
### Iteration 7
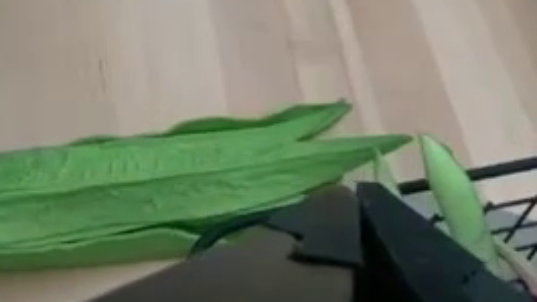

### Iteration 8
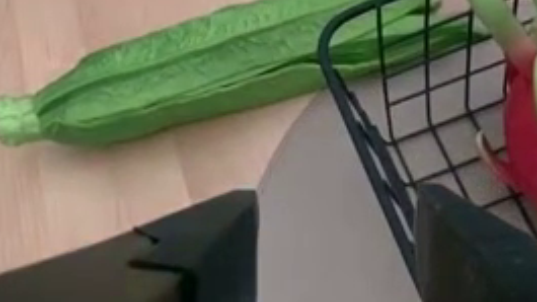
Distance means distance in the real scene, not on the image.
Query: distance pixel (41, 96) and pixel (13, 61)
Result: 0.091 m
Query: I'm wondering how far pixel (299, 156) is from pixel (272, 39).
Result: 0.076 m
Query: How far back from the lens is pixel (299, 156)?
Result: 0.419 m
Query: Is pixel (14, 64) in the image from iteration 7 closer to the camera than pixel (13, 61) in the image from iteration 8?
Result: yes
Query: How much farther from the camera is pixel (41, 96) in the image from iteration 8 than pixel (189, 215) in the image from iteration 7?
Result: 0.075 m
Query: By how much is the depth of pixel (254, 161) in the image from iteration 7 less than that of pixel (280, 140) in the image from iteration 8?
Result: 0.075 m
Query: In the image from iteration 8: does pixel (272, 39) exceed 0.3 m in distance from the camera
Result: yes
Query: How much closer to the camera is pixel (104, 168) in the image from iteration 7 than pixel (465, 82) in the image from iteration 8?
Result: 0.059 m
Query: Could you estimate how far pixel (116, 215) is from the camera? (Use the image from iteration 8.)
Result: 0.427 m
